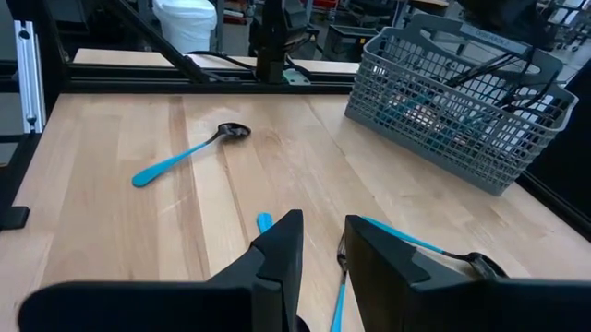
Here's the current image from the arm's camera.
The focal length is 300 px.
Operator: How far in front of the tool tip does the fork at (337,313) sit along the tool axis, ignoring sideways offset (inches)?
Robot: Around 4.9 inches forward.
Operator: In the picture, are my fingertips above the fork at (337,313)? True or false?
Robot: True.
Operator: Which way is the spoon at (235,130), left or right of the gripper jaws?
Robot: The spoon at (235,130)? left.
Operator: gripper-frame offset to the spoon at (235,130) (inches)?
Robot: In the end effector's own frame, reaching the spoon at (235,130) takes a move of 4.3 inches to the left, 2.1 inches down and 14.3 inches forward.
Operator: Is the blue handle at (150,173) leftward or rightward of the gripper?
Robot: Left, that's it.
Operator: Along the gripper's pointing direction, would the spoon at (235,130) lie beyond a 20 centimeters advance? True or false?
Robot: True
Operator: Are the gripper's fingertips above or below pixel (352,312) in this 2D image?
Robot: The gripper's fingertips appear above pixel (352,312) in the 2D image.
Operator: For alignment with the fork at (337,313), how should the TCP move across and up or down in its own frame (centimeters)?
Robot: In the gripper's frame, pointing the fingers straight at the fork at (337,313) calls for a shift of 2.7 centimeters to the right and 17.6 centimeters down.
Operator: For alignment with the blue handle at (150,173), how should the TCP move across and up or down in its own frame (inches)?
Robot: Shift 7.7 inches to the left and 3.2 inches down.
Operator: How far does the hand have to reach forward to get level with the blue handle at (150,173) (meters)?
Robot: Around 0.250 meters forward.
